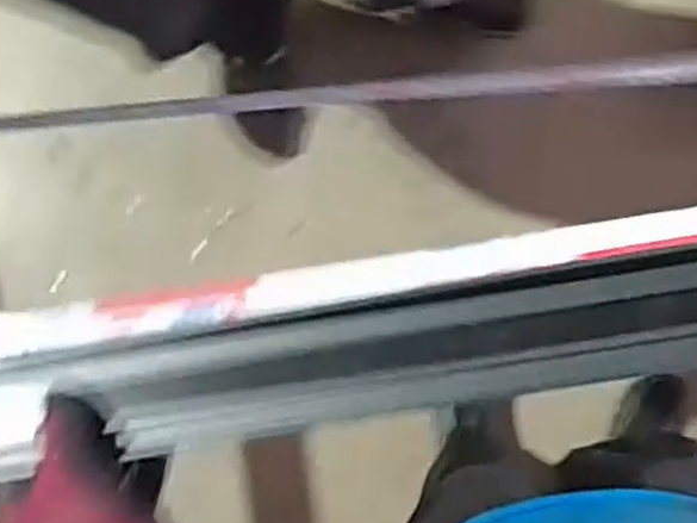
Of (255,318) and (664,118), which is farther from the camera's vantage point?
(664,118)

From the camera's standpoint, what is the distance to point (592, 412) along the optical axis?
137.7cm

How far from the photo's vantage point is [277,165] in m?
1.450

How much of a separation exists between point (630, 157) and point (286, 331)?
3.325 feet

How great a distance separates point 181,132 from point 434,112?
1.321 ft

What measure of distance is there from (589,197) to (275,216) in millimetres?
521

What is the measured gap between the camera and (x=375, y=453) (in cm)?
142.1

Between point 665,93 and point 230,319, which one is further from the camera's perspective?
point 665,93

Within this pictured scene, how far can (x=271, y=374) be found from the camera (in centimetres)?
58.0

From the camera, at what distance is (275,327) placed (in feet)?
1.863

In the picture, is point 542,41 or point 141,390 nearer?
point 141,390

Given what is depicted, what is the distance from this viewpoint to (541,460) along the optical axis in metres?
1.365

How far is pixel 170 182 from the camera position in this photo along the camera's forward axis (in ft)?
4.817

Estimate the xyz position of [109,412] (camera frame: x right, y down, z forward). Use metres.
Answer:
(-0.147, 0.096, 0.568)

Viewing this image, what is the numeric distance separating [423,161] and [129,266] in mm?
502

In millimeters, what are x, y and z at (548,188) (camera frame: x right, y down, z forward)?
(334, -120, 1431)

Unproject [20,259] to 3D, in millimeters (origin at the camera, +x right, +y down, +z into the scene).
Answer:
(-511, 1, 1476)

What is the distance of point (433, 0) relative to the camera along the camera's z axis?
1.332 metres

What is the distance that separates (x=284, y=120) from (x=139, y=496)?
0.911 meters

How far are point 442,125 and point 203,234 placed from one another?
1.393 feet

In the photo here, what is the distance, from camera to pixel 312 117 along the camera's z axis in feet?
4.694
